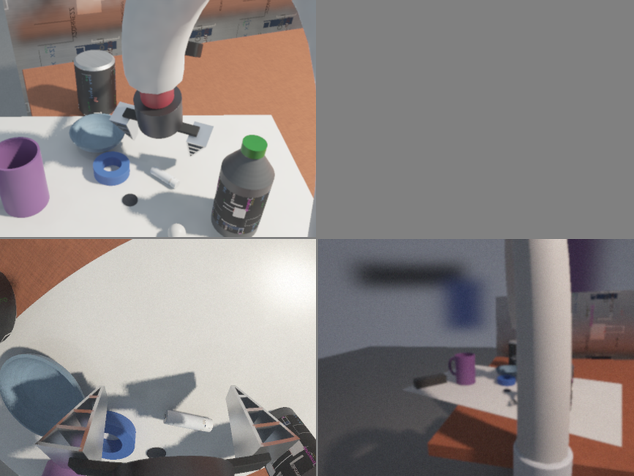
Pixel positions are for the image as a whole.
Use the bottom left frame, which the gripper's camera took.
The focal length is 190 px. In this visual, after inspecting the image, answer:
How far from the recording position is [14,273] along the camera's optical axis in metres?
0.126

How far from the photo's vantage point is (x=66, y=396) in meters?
0.173

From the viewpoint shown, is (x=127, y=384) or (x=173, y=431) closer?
(x=127, y=384)

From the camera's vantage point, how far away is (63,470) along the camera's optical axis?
0.208 meters

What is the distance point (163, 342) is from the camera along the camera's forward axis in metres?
0.157

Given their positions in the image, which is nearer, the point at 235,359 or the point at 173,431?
the point at 235,359

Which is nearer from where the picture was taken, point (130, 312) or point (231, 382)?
point (130, 312)

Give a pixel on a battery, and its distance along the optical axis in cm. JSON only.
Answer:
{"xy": [188, 421], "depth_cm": 17.8}

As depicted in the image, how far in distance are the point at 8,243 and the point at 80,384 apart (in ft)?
0.495

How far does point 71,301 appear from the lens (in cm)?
14.0

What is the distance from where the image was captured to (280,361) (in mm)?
168

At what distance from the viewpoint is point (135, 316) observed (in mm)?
148

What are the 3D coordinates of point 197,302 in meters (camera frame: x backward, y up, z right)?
(-0.144, 0.043, 0.031)

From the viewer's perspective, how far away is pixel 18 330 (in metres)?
0.147

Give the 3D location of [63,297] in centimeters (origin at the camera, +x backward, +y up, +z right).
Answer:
(-13.8, 4.9, -7.7)

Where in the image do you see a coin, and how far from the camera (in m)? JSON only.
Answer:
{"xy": [156, 453], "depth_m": 0.212}

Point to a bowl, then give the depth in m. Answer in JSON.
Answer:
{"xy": [38, 391], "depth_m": 0.169}

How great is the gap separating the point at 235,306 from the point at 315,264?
0.334 feet

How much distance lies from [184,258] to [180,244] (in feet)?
0.038
